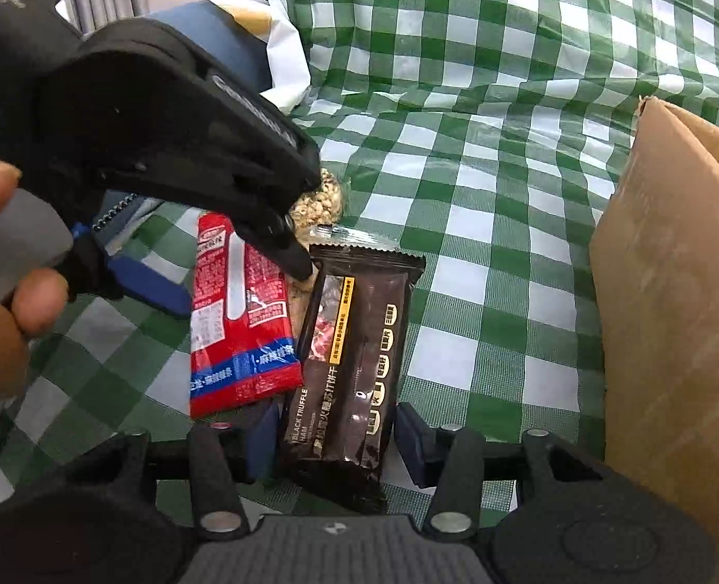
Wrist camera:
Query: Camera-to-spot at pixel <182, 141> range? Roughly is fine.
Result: 10 centimetres
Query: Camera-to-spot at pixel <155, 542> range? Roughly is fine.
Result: 4 centimetres
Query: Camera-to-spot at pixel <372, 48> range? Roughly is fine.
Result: 39 centimetres
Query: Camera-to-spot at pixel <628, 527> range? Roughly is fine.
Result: 4 centimetres
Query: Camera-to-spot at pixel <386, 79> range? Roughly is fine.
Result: 42 centimetres
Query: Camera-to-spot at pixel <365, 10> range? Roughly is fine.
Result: 36 centimetres
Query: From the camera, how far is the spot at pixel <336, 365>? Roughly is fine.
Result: 16 centimetres
